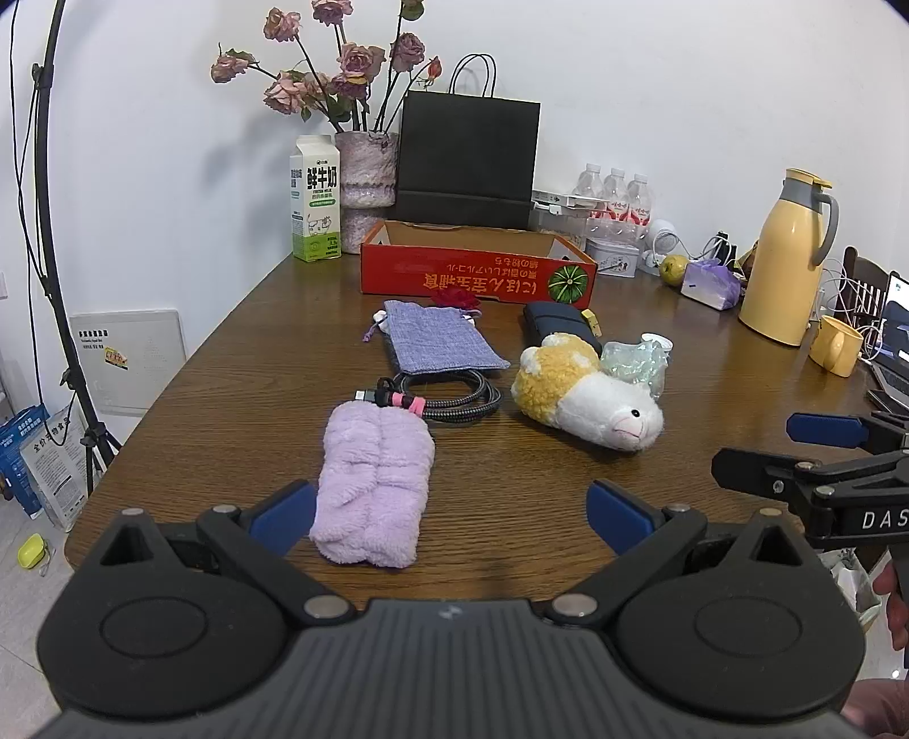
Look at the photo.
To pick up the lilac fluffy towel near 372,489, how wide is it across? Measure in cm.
5.3 cm
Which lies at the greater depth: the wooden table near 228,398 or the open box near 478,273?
The open box
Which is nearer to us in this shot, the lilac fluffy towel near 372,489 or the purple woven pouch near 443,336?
The lilac fluffy towel
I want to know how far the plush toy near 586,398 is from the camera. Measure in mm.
284 mm
